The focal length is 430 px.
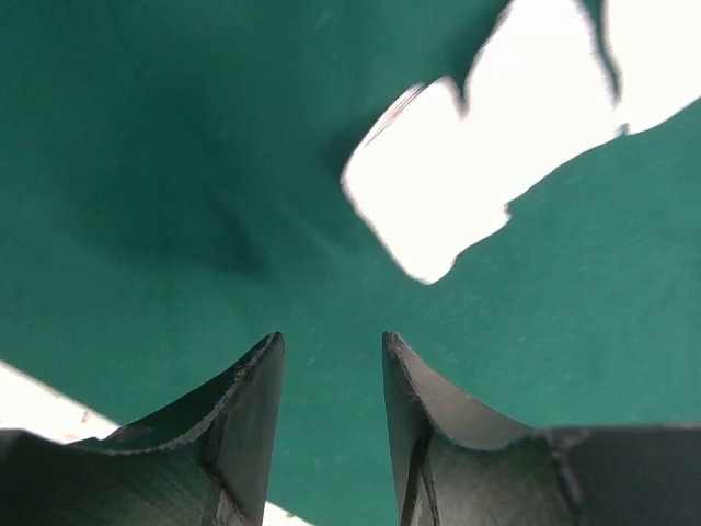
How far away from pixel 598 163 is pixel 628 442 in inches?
6.91

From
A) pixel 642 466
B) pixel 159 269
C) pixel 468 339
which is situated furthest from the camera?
pixel 468 339

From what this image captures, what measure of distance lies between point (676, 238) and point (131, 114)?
10.00 inches

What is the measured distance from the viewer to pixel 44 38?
0.106m

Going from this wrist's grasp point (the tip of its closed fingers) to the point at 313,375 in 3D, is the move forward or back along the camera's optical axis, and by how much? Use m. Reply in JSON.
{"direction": "forward", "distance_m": 0.056}

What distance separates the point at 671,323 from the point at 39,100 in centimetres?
33.6

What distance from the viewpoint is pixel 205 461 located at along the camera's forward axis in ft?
0.211

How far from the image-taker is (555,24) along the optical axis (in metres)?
0.134

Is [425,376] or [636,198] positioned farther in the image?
[636,198]

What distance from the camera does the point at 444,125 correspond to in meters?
0.147

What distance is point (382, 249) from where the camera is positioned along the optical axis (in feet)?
0.568

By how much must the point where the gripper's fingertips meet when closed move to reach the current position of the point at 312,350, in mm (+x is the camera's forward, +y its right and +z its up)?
(47, -12, -14)

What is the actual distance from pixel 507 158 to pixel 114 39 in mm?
132

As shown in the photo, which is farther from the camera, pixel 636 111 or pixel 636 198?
pixel 636 198

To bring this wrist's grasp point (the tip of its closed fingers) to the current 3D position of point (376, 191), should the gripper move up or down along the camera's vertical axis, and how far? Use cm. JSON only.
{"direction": "up", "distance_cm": 5.2}

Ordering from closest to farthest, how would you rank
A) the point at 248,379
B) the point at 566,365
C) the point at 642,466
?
the point at 642,466 → the point at 248,379 → the point at 566,365

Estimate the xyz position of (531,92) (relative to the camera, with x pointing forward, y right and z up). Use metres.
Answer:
(0.146, 0.060, 0.060)

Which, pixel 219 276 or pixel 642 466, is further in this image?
pixel 219 276

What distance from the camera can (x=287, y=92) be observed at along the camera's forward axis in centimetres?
12.9

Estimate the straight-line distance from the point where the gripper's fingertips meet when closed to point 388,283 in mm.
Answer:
45

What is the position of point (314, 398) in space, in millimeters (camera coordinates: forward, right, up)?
(214, -21, -66)

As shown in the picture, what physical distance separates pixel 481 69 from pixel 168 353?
157 mm

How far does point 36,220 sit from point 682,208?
0.894 ft

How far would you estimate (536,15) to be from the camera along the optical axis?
0.427 feet

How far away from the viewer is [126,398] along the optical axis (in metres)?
0.181

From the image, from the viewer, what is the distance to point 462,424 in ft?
0.239

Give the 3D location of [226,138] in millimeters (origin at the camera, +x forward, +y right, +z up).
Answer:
(132, -41, 40)
